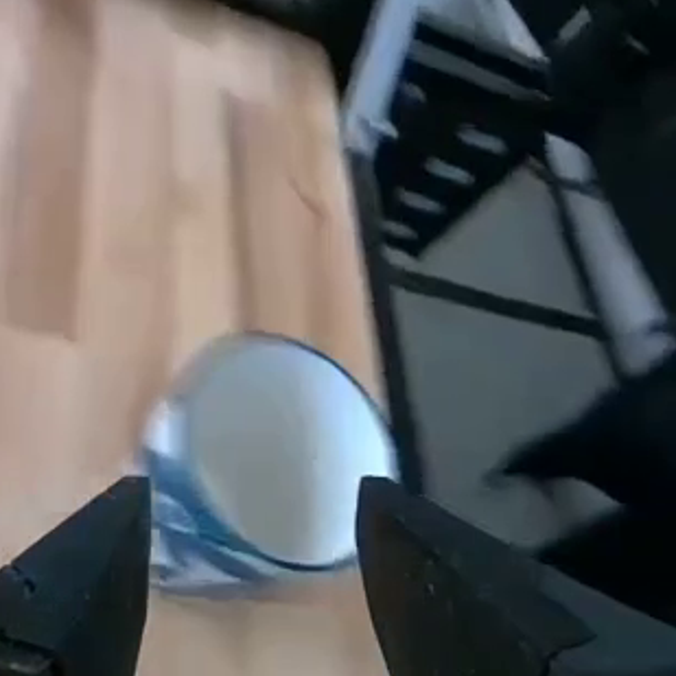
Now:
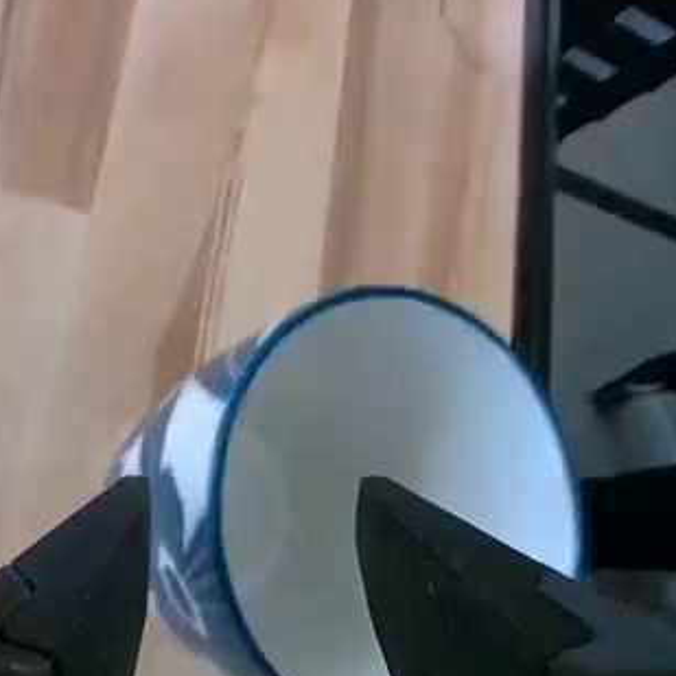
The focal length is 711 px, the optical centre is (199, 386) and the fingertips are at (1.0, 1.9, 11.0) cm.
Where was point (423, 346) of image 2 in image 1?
[304, 386]
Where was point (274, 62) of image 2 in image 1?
[181, 226]
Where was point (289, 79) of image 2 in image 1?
[194, 236]
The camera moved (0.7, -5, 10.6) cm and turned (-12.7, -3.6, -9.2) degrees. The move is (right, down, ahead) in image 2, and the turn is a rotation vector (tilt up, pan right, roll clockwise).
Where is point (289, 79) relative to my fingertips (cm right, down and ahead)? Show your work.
In image 1: (194, 236)
Lens distortion: small, but there's too little parallax to triangulate reliably
Depth by eye ~ 27.5 cm
Right of the camera = (x - centre x) * depth / focal length = (289 - 199) * 27.5 / 711 = 3.5 cm
Down from the camera = (y - centre y) * depth / focal length = (79 - 386) * 27.5 / 711 = -11.9 cm
Offset = (right, down, depth) - fingertips = (3.5, -11.9, 27.5) - (1.0, 1.9, 11.0) = (2.5, -13.8, 16.5) cm
Is that point where the fingertips would close? no
